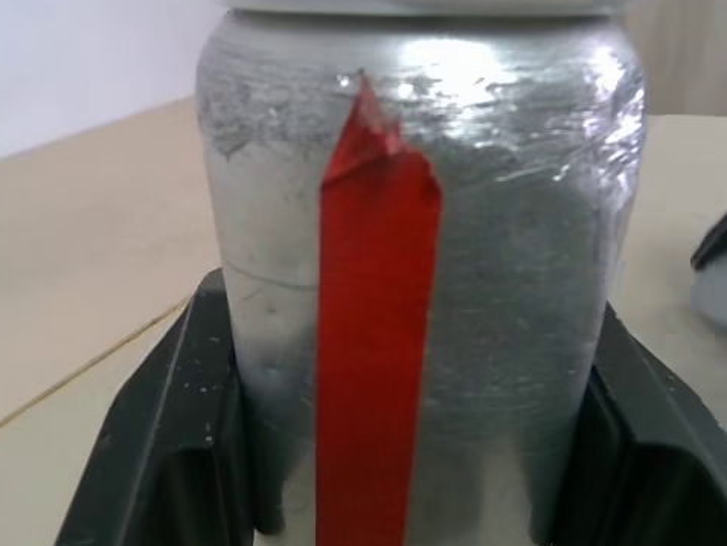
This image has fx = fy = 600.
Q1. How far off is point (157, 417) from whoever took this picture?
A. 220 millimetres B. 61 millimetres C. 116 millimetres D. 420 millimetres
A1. B

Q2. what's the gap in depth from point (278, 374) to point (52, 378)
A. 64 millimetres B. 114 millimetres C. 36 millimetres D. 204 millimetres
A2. D

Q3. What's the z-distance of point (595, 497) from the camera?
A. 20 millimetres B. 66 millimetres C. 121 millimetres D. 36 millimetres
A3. B

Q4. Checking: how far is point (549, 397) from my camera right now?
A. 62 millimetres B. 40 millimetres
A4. A

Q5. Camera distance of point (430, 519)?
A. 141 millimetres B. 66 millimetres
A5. B

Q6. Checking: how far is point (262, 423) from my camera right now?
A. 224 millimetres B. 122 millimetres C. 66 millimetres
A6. C

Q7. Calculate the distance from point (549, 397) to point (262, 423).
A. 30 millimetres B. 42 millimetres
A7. A

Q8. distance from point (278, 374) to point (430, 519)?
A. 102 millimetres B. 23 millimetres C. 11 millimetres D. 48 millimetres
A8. B

